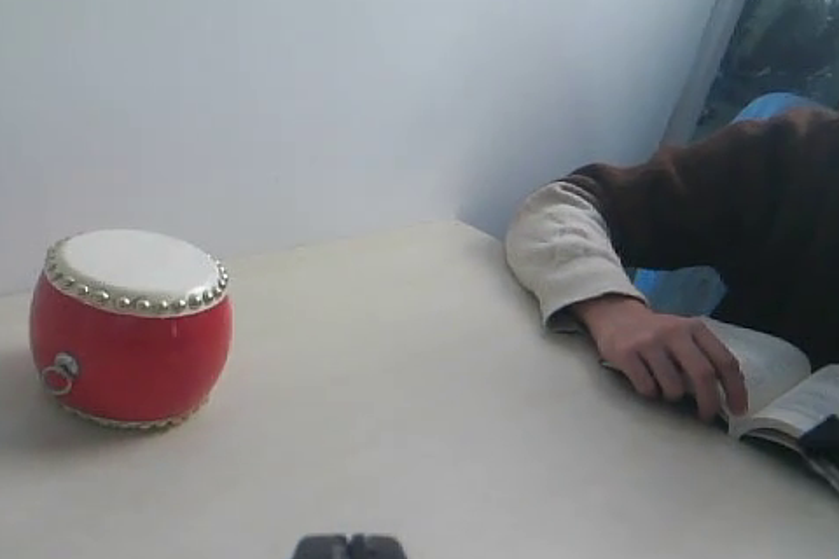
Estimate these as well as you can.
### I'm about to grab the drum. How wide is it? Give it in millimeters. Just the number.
130

